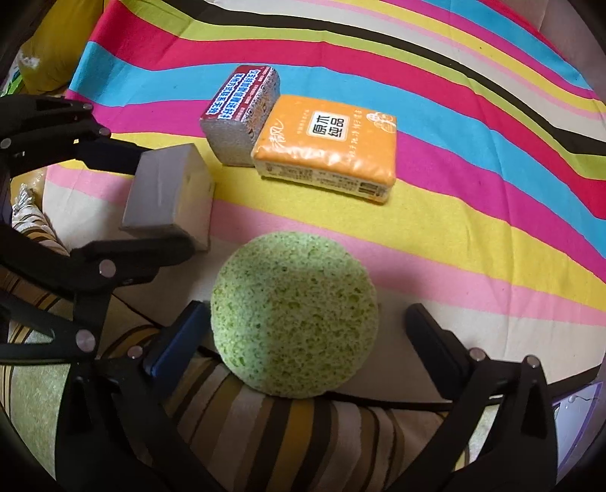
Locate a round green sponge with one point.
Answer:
(293, 321)

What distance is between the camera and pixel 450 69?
0.186 m

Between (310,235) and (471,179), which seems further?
(471,179)

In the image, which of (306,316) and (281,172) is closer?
(306,316)

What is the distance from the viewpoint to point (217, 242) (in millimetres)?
115

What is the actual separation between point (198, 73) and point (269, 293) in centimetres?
22.2

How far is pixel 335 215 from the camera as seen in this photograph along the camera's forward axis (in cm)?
11.9

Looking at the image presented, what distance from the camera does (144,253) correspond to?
0.256ft

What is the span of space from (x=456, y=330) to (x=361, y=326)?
0.063m

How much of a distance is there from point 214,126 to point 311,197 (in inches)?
2.46

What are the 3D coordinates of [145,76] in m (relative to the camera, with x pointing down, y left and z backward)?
(-0.194, 0.196, -0.178)

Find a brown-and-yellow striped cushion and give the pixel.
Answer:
[303,427]

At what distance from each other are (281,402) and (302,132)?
12.3 cm

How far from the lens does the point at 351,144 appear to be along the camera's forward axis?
10.2 centimetres

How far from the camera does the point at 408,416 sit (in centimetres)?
8.0

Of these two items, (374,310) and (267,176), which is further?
(267,176)

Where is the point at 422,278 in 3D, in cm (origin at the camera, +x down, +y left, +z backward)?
(2.2, -6.0, -10.8)

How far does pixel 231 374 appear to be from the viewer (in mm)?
87

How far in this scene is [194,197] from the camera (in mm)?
98
